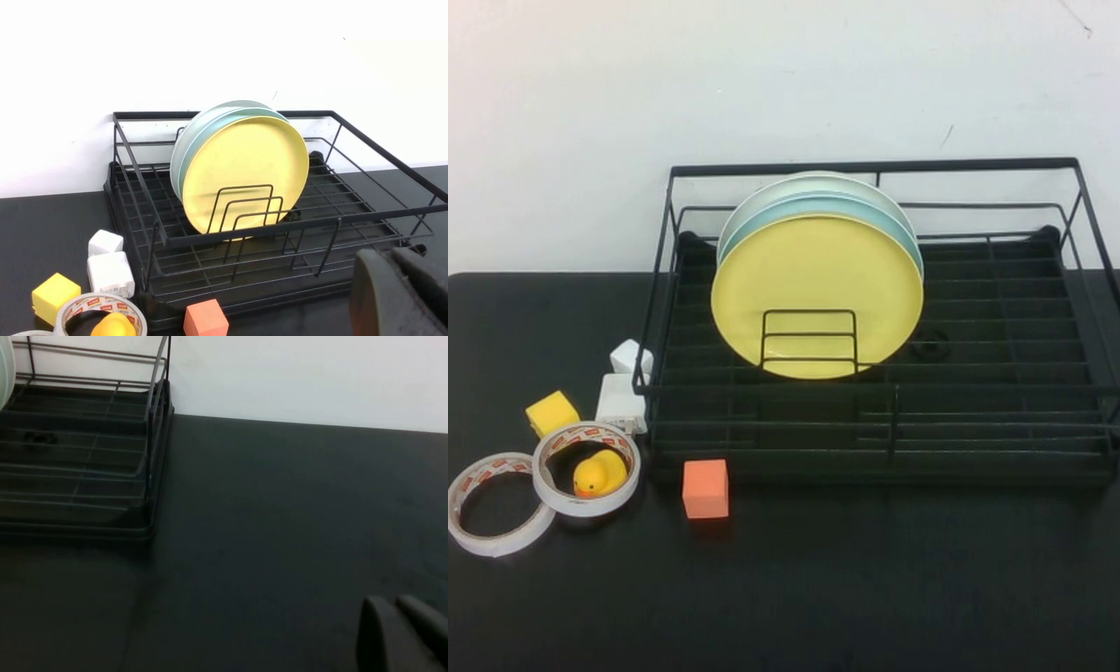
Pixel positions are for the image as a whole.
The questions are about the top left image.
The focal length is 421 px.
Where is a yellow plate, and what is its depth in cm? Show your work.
Position in the image: (245, 169)
Opposite edges: (183, 194), (306, 150)
Size in the image = √((306 − 183)² + (194 − 150)²) = 131 px
Physical size ≈ 19.8 cm
Depth = focal length × physical size / size in the image = 421 × 19.8 / 131 = 63.6 cm
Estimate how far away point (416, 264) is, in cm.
10.0
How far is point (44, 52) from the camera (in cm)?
59.7
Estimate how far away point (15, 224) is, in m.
0.627
